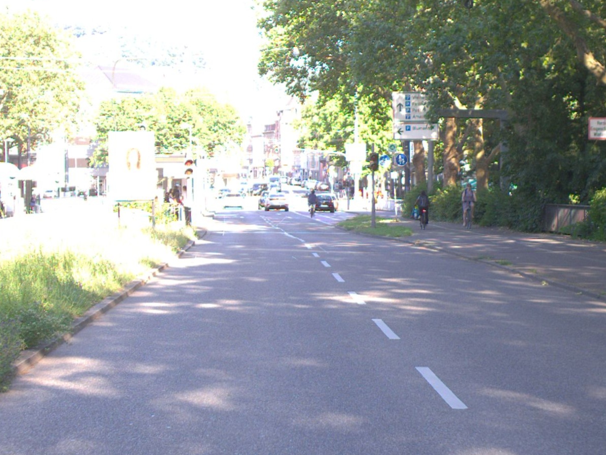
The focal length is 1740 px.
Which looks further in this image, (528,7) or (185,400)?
(528,7)

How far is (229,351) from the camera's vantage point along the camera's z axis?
1667cm

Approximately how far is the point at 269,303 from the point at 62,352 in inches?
312

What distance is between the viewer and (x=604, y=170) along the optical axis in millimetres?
57199

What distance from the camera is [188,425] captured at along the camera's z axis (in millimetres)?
11492

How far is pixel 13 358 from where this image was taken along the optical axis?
13.2 m

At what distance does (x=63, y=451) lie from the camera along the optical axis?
1020cm

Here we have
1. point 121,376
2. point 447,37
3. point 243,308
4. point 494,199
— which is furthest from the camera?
point 494,199

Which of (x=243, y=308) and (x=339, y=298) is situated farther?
(x=339, y=298)

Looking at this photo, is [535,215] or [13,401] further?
[535,215]

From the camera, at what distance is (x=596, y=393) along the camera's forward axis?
1356cm

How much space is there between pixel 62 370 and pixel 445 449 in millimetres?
5143

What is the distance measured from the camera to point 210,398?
42.3 feet

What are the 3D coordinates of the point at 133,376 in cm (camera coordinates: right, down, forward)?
(-140, 123, 1443)

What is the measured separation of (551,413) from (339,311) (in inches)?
402

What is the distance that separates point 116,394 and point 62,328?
2968 millimetres

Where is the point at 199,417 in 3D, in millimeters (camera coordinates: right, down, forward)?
(-703, 1275, 11760)

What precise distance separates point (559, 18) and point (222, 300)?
2935cm

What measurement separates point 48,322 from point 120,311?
19.4ft

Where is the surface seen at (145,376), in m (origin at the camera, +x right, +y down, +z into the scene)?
(-1.30, 1.23, 14.41)

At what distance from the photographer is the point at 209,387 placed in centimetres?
1366

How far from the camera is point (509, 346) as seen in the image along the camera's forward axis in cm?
1761

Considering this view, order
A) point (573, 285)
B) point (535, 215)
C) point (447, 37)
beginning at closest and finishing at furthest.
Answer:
point (573, 285)
point (447, 37)
point (535, 215)
